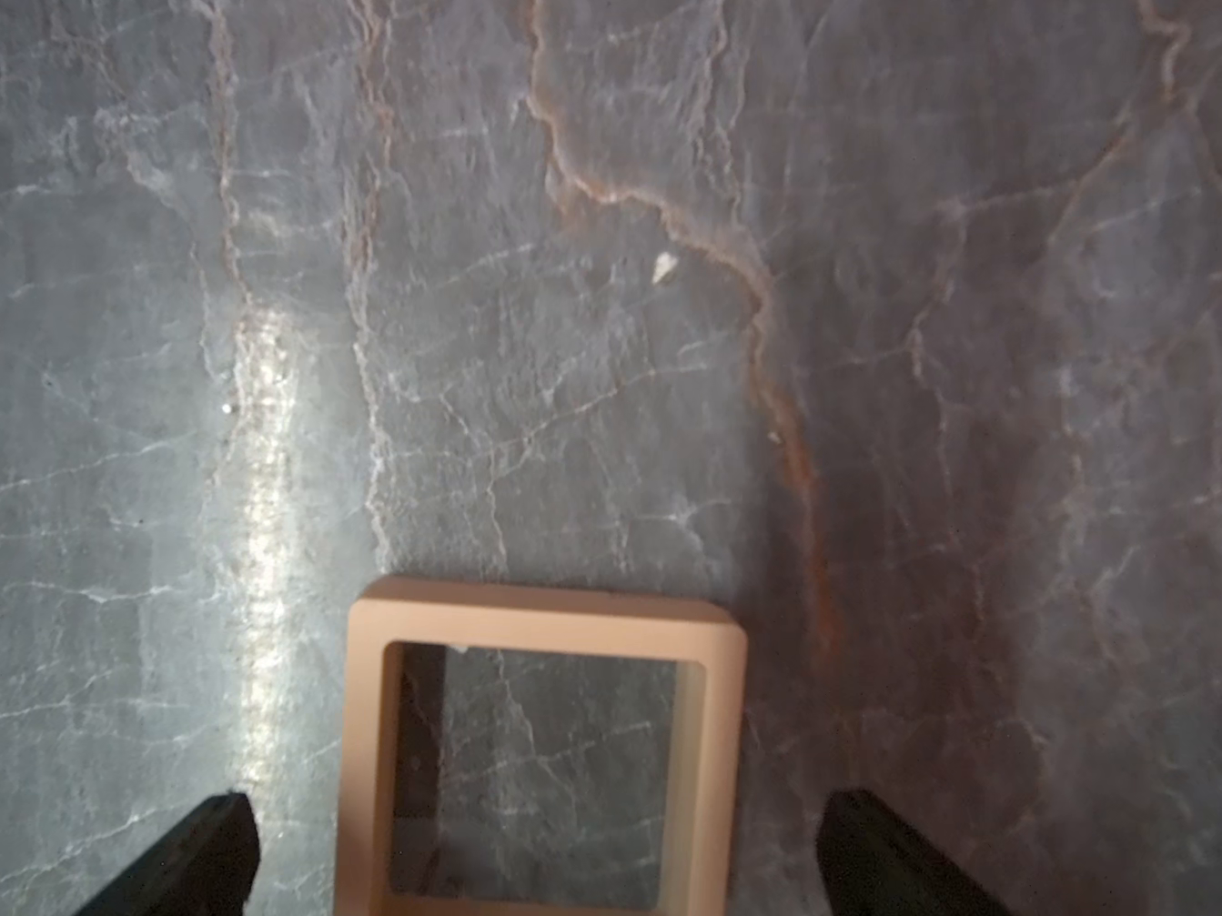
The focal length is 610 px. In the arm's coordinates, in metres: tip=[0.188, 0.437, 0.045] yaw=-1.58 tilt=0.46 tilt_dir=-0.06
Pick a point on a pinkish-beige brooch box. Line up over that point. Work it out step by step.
Pinkish-beige brooch box: pixel (540, 615)
Where the gripper would land: (526, 748)
Offset right in the picture ≈ 0.002 m
Offset up in the picture ≈ 0.029 m
Picture right, in the arm's axes = (cos(yaw), sin(yaw)) = (cos(-1.58), sin(-1.58)) = (-0.009, -1.000)
Picture up, in the arm's axes = (-sin(yaw), cos(yaw)) = (1.000, -0.009)
Move = offset right × picture right + offset up × picture up = 0.002 × (-0.009, -1.000) + 0.029 × (1.000, -0.009) = (0.029, -0.002) m
New position = tip + move = (0.188, 0.437) + (0.029, -0.002) = (0.217, 0.435) m
Length of the move = √(0.029² + (-0.002)²) = 0.029 m
Lined up already (within 0.02 m)? 0.029 ≥ 0.02, so no
